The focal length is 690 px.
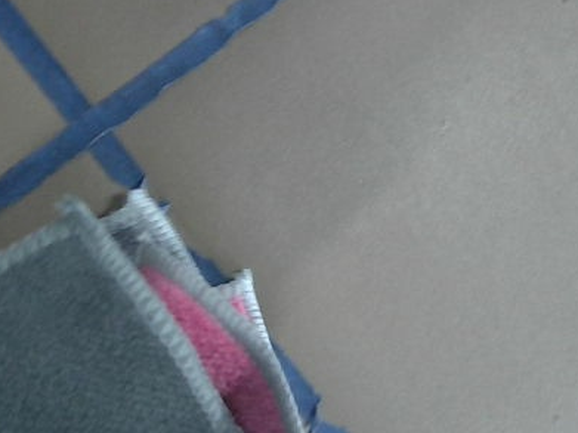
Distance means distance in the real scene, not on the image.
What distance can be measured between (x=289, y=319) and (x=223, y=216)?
45 millimetres

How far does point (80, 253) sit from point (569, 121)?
20.9cm

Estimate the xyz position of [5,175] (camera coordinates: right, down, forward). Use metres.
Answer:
(-0.092, -0.013, 0.219)

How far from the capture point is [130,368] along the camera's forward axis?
200 millimetres

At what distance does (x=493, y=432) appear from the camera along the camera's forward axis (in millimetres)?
279

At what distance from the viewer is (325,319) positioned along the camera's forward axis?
0.256 meters

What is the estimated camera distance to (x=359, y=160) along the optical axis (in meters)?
0.262

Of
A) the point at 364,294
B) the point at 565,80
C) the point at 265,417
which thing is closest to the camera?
the point at 265,417

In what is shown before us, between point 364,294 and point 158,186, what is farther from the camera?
point 364,294

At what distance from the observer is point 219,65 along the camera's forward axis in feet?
0.802

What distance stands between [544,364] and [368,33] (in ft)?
0.503

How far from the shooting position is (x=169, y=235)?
9.26 inches

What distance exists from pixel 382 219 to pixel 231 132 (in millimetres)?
67

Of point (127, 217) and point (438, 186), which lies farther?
point (438, 186)

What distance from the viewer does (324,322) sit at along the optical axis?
0.840 feet

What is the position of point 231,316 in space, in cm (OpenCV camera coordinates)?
(-1.8, 3.2, 21.5)

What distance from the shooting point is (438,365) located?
0.891 feet

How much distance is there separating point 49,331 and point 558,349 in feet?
0.671

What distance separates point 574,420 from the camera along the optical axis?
29.3cm

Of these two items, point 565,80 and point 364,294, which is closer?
point 364,294

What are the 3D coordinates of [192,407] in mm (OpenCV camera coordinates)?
(-28, 56, 201)

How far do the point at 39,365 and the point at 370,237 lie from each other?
0.127m

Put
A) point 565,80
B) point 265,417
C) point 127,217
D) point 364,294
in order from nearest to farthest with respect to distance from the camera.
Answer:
point 265,417
point 127,217
point 364,294
point 565,80
